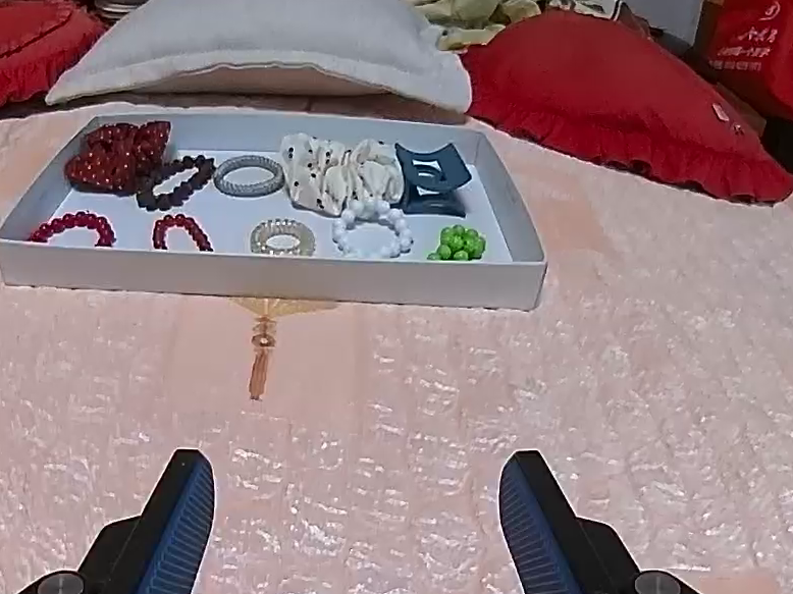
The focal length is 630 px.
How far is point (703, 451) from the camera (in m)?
0.282
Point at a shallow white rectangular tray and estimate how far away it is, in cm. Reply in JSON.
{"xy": [507, 278], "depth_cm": 36.0}
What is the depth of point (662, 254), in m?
0.437
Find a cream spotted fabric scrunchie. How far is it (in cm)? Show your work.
Pixel: (326, 177)
Opposite edges: (285, 173), (403, 181)
Apparent span = √((403 - 285)² + (181 - 173)²) = 118 px
Real span ≈ 8.4 cm
Depth = focal length × real span / apparent span = 630 × 8.4 / 118 = 44.8 cm
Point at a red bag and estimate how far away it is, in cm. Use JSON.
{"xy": [774, 49], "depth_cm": 92.7}
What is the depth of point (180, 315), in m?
0.344
